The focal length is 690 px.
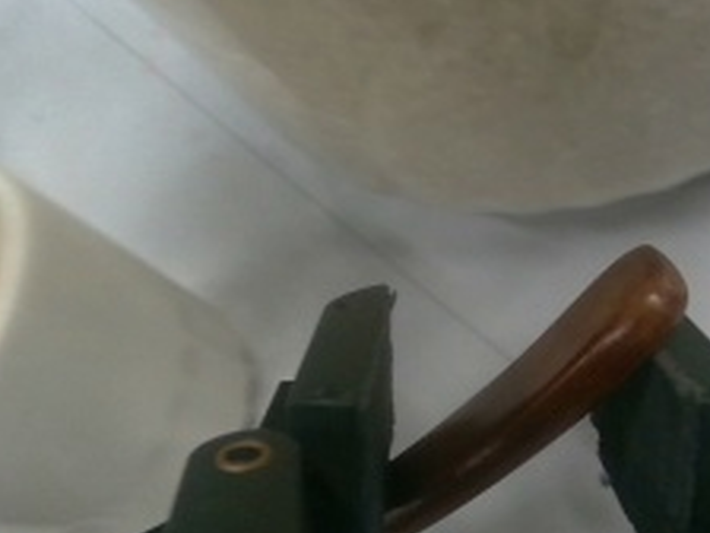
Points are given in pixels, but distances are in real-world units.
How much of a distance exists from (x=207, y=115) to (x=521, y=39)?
157 millimetres

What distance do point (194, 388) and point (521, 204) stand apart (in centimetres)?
7.5

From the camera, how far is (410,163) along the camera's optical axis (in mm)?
121

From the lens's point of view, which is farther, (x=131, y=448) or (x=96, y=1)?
(x=96, y=1)

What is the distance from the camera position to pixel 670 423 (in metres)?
0.073

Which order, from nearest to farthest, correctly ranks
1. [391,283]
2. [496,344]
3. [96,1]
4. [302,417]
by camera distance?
1. [302,417]
2. [496,344]
3. [391,283]
4. [96,1]

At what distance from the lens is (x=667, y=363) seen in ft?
0.251

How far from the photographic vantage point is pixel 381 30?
0.294 feet

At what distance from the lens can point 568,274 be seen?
0.464ft

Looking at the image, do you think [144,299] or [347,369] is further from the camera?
[144,299]

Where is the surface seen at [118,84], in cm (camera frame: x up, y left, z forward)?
(6.5, 8.4, 26.2)

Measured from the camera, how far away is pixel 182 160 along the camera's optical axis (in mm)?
224

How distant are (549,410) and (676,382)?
1.7 cm

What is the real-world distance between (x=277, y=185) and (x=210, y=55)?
0.256ft

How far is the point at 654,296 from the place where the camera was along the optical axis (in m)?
0.080

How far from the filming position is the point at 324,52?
0.098 m

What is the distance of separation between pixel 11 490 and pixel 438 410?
0.079 metres

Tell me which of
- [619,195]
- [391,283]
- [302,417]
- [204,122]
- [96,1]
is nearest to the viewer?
[302,417]

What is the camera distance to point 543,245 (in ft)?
0.484

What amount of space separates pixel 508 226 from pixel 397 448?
5.5cm

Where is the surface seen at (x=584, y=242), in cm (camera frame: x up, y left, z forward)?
(0.5, -4.9, 14.3)

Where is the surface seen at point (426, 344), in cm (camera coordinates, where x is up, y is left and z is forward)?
(-1.7, -1.6, 15.1)

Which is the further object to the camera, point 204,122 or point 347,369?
point 204,122
